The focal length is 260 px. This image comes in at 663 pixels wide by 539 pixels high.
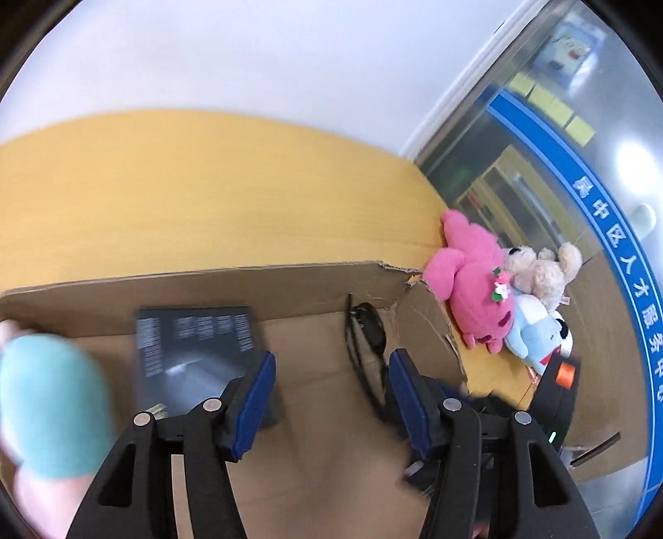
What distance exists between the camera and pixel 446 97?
0.572 meters

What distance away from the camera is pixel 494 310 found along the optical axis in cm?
33.1

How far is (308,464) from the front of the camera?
189 millimetres

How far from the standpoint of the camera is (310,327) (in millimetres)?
267

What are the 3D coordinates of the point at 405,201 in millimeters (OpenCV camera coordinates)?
(177, -205, 570)

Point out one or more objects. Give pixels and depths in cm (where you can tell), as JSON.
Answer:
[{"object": "white wall", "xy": [265, 58]}, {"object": "glass partition", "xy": [551, 166]}, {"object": "blue lettered band", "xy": [613, 248]}, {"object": "yellow wooden tabletop", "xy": [199, 191], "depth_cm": 30.3}]

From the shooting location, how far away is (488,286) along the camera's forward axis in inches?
13.38

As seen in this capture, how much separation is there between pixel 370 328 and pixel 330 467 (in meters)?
0.158

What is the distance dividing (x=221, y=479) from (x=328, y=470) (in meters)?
0.194

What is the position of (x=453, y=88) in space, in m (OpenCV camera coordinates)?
(0.378, -0.614, 0.541)

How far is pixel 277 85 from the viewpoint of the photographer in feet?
1.454

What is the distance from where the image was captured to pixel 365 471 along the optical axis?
205 millimetres

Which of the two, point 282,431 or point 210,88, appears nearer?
point 282,431

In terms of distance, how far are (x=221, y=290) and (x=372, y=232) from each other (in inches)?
11.98

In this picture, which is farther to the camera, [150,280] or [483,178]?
[483,178]

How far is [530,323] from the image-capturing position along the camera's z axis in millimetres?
389

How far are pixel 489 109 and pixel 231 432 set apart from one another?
3.200 ft

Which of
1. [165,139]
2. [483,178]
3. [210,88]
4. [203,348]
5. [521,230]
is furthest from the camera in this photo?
[483,178]
